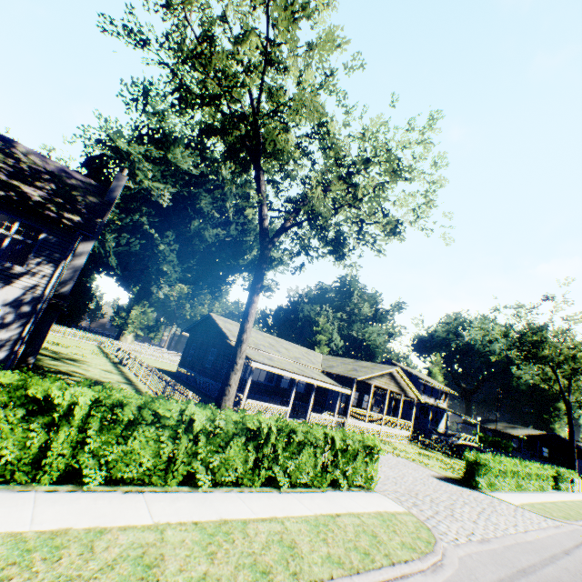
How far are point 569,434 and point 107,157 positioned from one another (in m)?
67.0

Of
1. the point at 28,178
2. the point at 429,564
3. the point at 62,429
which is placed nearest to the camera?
the point at 62,429

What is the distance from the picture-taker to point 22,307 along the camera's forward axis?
41.6 feet

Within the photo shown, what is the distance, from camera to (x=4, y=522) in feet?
13.7

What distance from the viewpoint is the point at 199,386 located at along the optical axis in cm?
2739

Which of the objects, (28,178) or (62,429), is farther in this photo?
(28,178)

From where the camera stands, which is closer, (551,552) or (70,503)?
(70,503)

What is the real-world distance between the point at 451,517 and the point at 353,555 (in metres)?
6.57

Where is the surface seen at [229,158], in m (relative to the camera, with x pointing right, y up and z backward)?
(-3.75, 8.08, -17.78)

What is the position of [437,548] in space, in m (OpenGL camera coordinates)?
(3.70, -6.49, -7.33)

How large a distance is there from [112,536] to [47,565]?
37.3 inches

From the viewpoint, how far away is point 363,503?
898cm

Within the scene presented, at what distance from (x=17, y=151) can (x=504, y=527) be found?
28.6m

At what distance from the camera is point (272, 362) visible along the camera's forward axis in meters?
21.6

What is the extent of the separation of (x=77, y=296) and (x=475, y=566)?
60.1m

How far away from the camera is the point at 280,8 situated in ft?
31.0

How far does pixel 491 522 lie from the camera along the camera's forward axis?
36.0 feet

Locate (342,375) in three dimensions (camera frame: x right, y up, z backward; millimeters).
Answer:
(4558, -7461, -25812)

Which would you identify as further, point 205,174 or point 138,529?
point 205,174

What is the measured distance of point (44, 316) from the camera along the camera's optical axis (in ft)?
50.7

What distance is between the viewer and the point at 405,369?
1836 inches

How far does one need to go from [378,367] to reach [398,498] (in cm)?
1799

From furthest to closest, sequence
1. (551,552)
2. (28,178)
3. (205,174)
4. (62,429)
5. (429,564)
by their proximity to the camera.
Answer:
(205,174) > (28,178) > (551,552) > (429,564) > (62,429)
